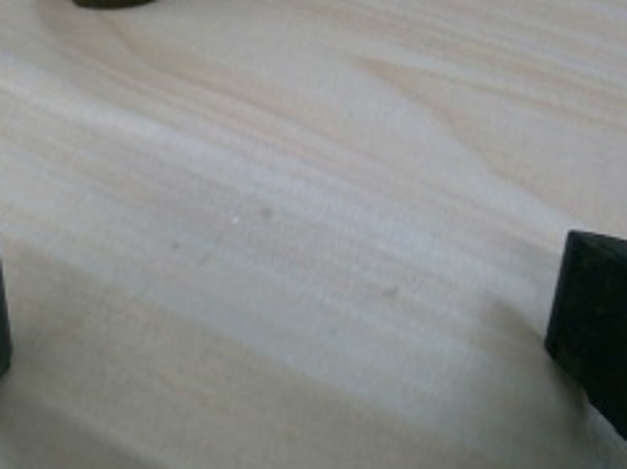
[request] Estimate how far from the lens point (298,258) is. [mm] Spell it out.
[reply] one hundred eight millimetres
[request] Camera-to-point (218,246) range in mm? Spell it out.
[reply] one hundred seven millimetres
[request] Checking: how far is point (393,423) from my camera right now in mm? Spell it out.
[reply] ninety-eight millimetres
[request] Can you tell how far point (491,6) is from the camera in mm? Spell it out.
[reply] one hundred forty-four millimetres
